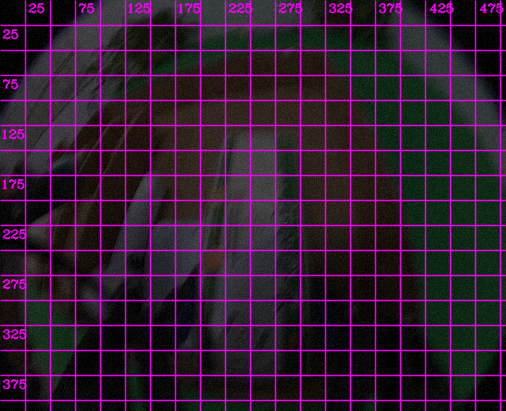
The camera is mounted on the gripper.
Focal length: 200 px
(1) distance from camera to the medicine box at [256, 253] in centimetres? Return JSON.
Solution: {"answer_cm": 10.3}
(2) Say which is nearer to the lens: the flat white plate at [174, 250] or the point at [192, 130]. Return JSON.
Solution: {"answer": "flat white plate at [174, 250]"}
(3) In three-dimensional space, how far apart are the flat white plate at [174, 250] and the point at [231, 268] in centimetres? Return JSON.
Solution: {"answer_cm": 5.3}
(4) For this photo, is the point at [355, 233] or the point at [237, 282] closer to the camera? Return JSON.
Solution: {"answer": "point at [237, 282]"}
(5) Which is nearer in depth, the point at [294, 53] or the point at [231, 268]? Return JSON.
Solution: {"answer": "point at [231, 268]"}
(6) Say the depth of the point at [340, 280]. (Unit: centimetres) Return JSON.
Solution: {"answer_cm": 11.6}
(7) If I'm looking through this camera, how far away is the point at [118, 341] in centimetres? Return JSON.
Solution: {"answer_cm": 5.7}
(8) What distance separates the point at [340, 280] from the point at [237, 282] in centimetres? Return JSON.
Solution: {"answer_cm": 6.9}
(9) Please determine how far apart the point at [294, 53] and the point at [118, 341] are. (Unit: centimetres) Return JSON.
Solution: {"answer_cm": 30.5}
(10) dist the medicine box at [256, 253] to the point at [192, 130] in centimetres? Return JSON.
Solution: {"answer_cm": 18.4}
